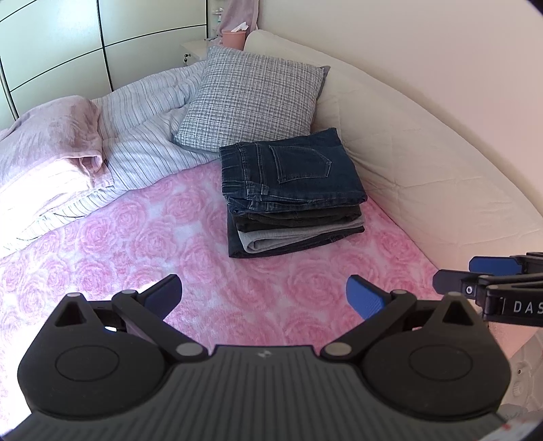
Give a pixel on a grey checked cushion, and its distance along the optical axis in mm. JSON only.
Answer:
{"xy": [254, 102], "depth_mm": 692}

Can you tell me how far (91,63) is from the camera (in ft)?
4.41

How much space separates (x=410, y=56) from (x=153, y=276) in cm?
95.2

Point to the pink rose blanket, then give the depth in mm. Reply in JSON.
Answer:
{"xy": [189, 251], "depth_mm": 598}

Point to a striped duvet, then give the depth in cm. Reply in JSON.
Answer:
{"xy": [146, 135], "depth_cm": 69.2}

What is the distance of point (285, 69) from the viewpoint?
2.306 feet

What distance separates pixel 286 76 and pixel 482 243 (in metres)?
0.73

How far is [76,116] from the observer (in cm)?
57.1

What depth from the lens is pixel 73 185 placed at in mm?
524

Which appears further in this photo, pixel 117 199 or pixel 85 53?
pixel 85 53

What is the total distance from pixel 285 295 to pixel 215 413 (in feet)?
1.68

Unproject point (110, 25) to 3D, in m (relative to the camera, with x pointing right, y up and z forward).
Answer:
(-1.155, 1.438, 1.212)

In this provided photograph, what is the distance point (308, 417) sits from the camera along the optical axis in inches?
1.54

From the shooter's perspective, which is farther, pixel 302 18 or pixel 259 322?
pixel 302 18

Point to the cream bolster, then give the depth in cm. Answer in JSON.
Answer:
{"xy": [424, 159], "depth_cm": 55.4}

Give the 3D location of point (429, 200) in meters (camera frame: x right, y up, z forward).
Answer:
(0.424, 0.045, 0.557)

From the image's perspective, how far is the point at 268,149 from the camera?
24.03 inches

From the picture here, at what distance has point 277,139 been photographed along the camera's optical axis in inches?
27.62

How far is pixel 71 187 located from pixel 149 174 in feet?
0.78

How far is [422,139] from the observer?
0.56 metres

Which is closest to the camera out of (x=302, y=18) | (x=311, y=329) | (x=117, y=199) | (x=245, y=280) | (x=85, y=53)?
(x=311, y=329)
